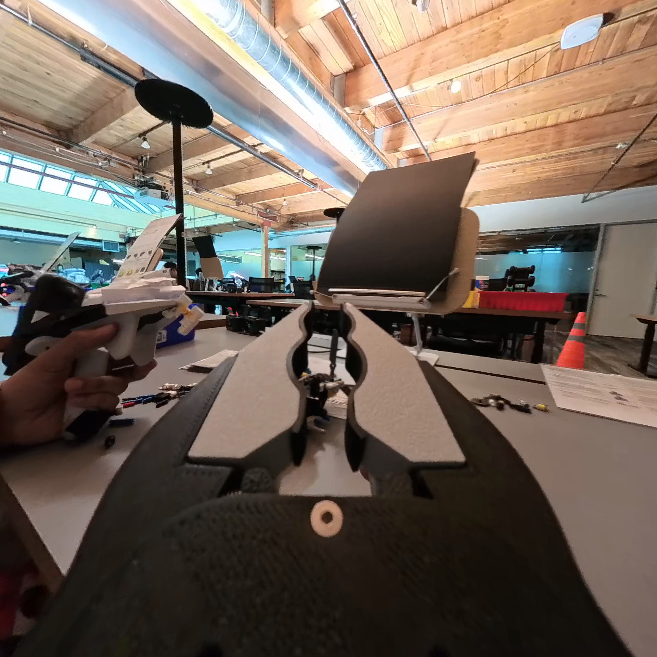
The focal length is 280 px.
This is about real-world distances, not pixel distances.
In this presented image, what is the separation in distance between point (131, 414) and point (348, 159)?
508.2cm

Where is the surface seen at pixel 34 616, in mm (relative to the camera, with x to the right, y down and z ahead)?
(-152, 149, 142)

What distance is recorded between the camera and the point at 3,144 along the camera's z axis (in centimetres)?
415.5

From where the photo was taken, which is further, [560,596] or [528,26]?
[528,26]

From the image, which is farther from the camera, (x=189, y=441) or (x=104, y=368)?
(x=104, y=368)

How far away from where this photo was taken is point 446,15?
261.3 cm

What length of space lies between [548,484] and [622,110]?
6.207 metres

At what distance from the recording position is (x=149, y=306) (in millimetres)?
290

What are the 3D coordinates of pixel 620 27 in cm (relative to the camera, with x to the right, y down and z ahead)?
(284.3, -292.7, 268.4)

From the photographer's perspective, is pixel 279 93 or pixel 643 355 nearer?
pixel 279 93

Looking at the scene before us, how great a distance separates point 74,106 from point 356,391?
20.115 ft

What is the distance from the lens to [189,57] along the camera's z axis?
7.231 feet

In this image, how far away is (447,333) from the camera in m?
2.350

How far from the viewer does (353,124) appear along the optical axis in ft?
10.599

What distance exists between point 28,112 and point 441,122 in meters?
5.992

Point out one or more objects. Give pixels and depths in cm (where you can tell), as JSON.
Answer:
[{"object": "tabletop", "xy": [533, 462]}, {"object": "lego model", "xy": [320, 387], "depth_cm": 31.5}]

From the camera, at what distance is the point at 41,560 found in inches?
6.43

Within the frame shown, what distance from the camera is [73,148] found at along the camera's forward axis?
4679mm
